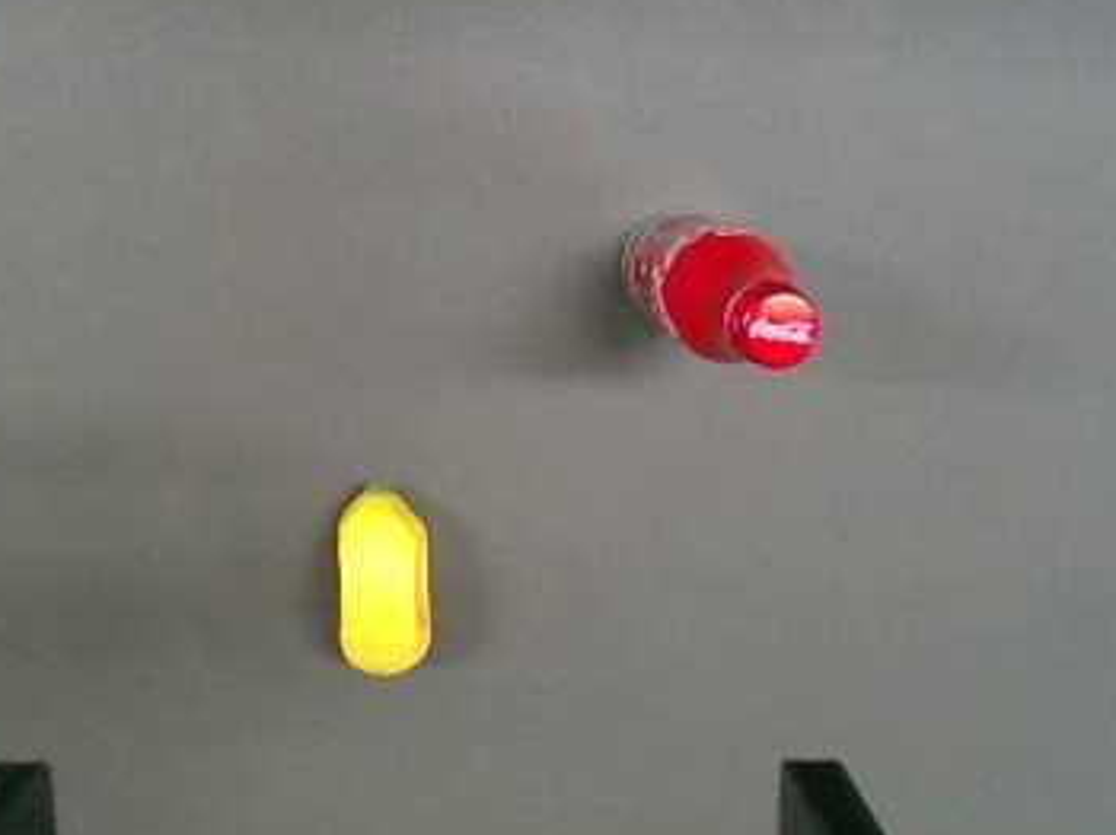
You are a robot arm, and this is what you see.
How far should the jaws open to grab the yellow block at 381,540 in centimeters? Probably around 3.8 cm.
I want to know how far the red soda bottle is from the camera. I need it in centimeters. About 47.5 cm.
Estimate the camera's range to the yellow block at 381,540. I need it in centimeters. The yellow block at 381,540 sits about 58.4 cm away.
